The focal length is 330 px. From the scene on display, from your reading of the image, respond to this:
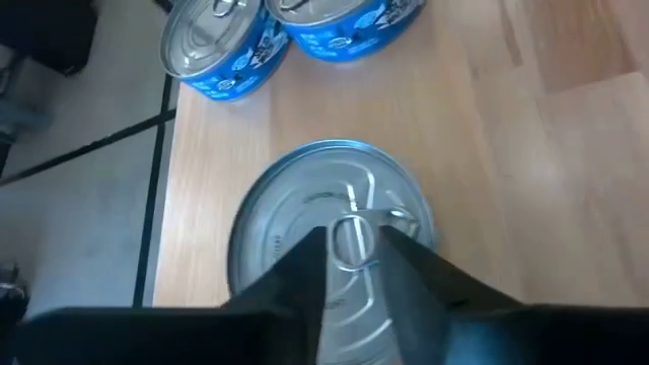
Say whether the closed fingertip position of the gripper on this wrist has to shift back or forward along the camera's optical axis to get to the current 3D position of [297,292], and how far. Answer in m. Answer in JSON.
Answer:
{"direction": "back", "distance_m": 0.046}

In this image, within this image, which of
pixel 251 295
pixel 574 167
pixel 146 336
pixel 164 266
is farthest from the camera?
pixel 164 266

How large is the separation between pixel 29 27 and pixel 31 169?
3.292 feet

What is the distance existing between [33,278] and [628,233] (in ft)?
8.823

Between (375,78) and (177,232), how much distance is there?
0.497ft

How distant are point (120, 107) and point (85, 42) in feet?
3.456

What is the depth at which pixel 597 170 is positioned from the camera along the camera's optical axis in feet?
0.498

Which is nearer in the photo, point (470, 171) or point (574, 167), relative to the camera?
point (470, 171)

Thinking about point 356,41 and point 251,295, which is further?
point 356,41

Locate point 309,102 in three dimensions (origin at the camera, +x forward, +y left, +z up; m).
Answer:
(0.188, 0.010, 0.047)

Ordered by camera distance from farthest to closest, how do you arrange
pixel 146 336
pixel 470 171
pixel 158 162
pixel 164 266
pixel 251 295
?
1. pixel 158 162
2. pixel 164 266
3. pixel 470 171
4. pixel 251 295
5. pixel 146 336

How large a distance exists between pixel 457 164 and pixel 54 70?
3612mm

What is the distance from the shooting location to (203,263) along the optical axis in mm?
190

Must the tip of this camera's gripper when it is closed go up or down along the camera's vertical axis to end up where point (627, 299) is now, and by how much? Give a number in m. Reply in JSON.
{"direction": "down", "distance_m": 0.028}

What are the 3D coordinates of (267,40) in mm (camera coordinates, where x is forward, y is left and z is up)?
(193, 35, 86)

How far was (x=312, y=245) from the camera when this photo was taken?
0.088 metres

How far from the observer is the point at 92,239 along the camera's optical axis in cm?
179.5

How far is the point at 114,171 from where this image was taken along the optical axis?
6.192 ft

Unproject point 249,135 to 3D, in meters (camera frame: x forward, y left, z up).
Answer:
(0.202, 0.047, 0.031)

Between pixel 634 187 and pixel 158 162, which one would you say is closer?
pixel 634 187

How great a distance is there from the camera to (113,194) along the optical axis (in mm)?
1827

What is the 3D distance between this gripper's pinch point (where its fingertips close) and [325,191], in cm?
6.0

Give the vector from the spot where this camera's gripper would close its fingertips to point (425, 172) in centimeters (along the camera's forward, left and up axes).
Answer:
(3.5, -3.3, 2.5)

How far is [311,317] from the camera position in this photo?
6.5 cm

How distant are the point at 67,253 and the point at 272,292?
237.2 centimetres

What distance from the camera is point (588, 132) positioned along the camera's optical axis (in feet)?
0.517

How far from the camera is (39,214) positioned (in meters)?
2.168
